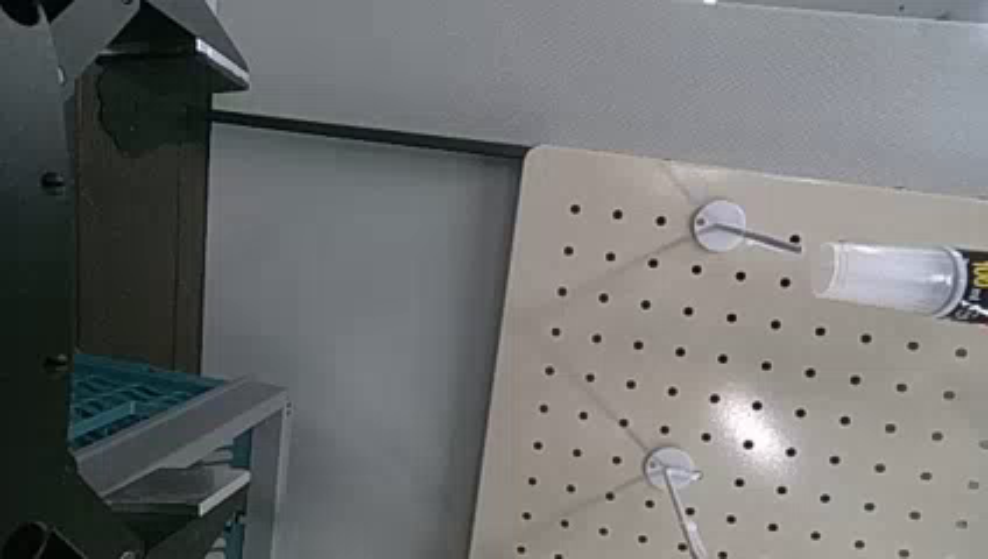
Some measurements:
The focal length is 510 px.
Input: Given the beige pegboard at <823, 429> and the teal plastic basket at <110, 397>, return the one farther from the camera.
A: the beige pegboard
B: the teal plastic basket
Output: A: the beige pegboard
